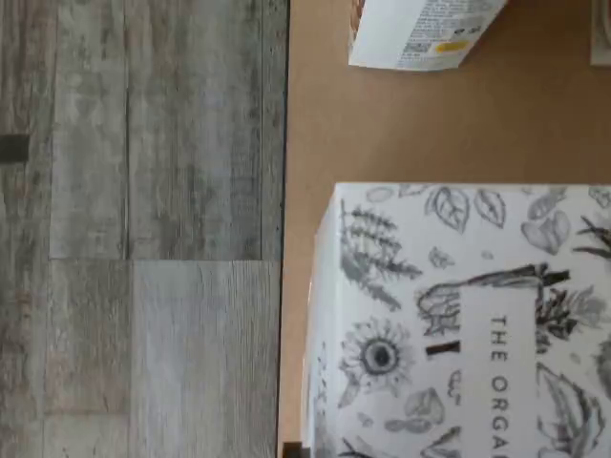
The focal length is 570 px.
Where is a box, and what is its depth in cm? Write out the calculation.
Location: (423, 35)
Endpoints: (350, 35), (481, 35)
Size in the image = 481 − 350 = 131 px
Real size ≈ 5.9 cm
Distance = focal length × real size / size in the image = 570 × 5.9 / 131 = 25.7 cm
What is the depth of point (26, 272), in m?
0.367
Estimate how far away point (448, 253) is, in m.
0.122
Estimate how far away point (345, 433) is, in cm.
11.8
